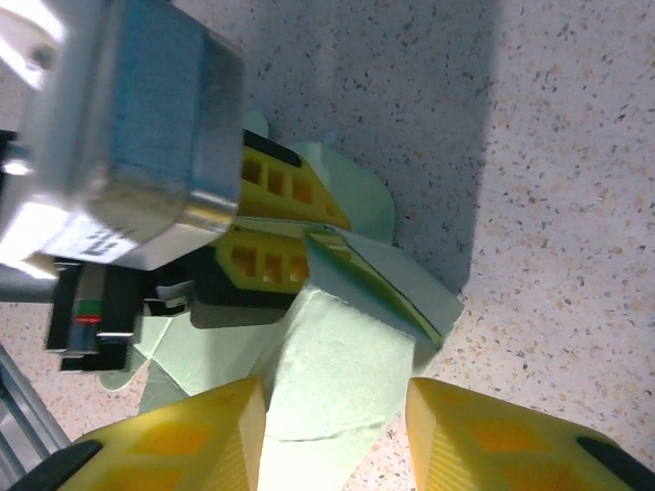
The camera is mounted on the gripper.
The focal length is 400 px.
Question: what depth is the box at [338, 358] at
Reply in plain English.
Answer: Maybe 10.0 cm.

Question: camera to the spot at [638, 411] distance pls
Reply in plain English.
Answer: Roughly 16.7 cm.

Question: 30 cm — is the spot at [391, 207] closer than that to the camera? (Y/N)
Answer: Y

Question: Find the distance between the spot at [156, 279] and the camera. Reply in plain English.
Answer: Somewhere near 11.9 cm.

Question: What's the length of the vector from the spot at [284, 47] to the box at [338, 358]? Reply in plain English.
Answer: Approximately 20.7 cm.

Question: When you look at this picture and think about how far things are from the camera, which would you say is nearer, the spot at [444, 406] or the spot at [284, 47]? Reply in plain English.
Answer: The spot at [444, 406] is the nearer one.

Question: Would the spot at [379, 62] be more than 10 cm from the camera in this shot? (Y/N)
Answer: Y

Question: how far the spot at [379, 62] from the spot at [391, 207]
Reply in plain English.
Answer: 8.0 cm or so.

